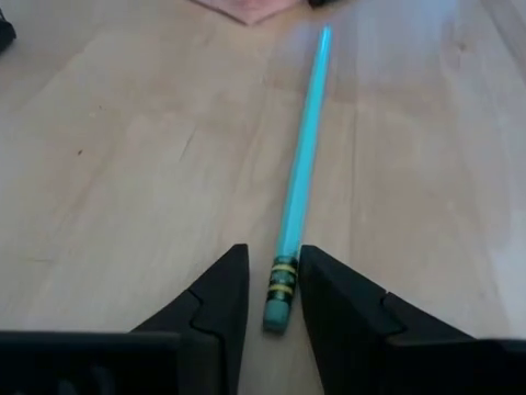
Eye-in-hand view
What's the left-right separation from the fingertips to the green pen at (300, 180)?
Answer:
0.011 m to the right, approximately.
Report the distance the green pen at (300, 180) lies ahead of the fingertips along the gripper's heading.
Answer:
0.009 m in the pointing direction.
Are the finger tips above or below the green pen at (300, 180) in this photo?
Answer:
In the photo, the finger tips are below the green pen at (300, 180).
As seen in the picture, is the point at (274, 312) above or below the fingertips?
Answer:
In the picture, the point at (274, 312) is below the fingertips.
